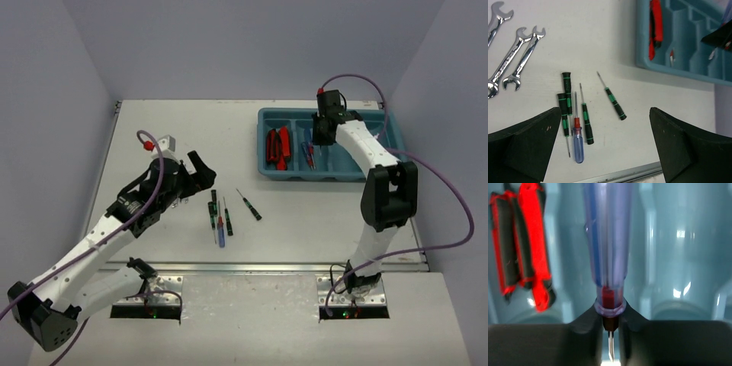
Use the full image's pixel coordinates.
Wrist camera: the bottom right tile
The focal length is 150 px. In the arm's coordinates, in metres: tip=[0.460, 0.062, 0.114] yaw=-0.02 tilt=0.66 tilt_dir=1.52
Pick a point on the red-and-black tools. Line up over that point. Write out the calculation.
Red-and-black tools: at (524, 247)
Going straight down, the gripper lands at: (609, 299)
Offset right in the image ≈ -0.123 m
Offset up in the image ≈ 0.052 m
Image right, in the arm's axes = (cos(yaw), sin(yaw)) = (cos(-0.02), sin(-0.02)) = (1.000, -0.020)
Image up, in the arm's axes = (-sin(yaw), cos(yaw)) = (0.020, 1.000)
Move = offset right * image right + offset up * image up = -0.123 * (1.000, -0.020) + 0.052 * (0.020, 1.000) = (-0.122, 0.054) m
New position = tip + move = (0.460, 0.062) + (-0.122, 0.054) = (0.338, 0.116) m
Distance to move = sqrt((-0.122)^2 + 0.054^2) = 0.133 m
Lined up before the move (within 0.02 m)? 0.133 >= 0.02, so no
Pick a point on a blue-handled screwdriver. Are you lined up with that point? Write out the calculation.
Blue-handled screwdriver: at (608, 240)
Going straight down, the gripper lands at: (609, 299)
Offset right in the image ≈ -0.002 m
Offset up in the image ≈ 0.054 m
Image right, in the arm's axes = (cos(yaw), sin(yaw)) = (cos(-0.02), sin(-0.02)) = (1.000, -0.020)
Image up, in the arm's axes = (-sin(yaw), cos(yaw)) = (0.020, 1.000)
Move = offset right * image right + offset up * image up = -0.002 * (1.000, -0.020) + 0.054 * (0.020, 1.000) = (-0.001, 0.054) m
New position = tip + move = (0.460, 0.062) + (-0.001, 0.054) = (0.459, 0.116) m
Distance to move = sqrt((-0.001)^2 + 0.054^2) = 0.054 m
Lined up (within 0.02 m)? 0.054 >= 0.02, so no
